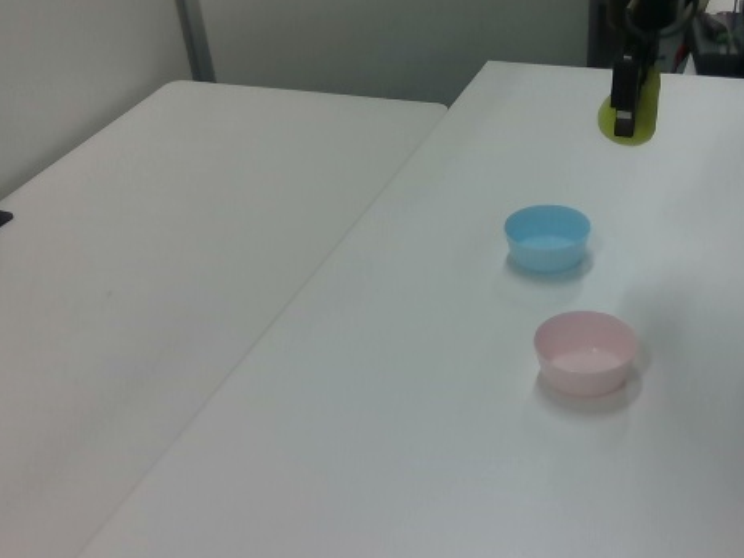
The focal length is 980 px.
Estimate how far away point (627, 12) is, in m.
1.03
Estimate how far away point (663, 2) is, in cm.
101.9
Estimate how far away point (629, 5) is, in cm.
102.4
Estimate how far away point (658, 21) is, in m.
1.03
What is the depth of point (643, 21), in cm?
102.9
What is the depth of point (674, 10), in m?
1.04
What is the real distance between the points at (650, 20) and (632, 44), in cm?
3.1
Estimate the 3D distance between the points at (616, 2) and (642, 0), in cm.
2.9
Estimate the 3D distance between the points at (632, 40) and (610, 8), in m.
0.04
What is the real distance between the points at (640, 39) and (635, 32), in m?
0.009
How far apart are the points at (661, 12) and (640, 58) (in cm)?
5.2
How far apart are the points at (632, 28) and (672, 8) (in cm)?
4.6
